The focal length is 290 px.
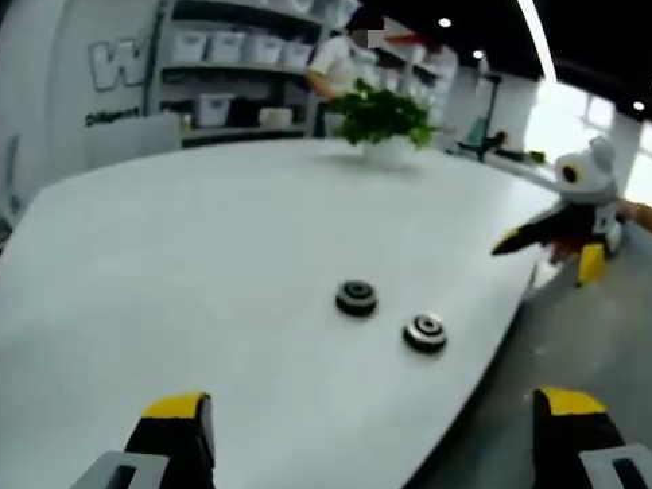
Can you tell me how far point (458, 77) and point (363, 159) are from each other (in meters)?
4.646

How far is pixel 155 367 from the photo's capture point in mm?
198

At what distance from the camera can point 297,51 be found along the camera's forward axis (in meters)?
2.079

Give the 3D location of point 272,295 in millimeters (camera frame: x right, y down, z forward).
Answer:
(-58, 54, 301)

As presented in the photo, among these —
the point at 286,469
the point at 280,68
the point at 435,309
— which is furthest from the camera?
the point at 280,68

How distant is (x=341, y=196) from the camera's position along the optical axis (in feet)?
2.048

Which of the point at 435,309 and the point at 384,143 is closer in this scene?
the point at 435,309

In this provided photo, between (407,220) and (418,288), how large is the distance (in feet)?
0.765

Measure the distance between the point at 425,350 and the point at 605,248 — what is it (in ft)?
0.789

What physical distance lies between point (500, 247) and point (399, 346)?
0.636 ft

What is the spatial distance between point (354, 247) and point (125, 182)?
66.6 centimetres

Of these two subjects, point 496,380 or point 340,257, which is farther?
point 340,257

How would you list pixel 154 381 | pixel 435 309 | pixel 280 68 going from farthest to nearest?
pixel 280 68 > pixel 435 309 > pixel 154 381

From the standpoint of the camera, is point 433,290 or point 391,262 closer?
point 433,290

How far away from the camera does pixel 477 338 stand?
26.1 cm

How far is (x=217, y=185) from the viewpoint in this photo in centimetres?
62.9

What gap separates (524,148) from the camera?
12.476 feet

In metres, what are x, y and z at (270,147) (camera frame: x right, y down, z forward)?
(-0.237, -0.398, 1.120)

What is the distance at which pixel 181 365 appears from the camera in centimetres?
20.5

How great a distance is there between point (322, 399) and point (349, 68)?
1.858 m

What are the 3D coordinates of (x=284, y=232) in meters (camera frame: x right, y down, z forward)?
(-0.063, -0.019, 0.439)

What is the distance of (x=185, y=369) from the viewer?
20.2cm

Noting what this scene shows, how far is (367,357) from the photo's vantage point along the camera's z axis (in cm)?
23.6
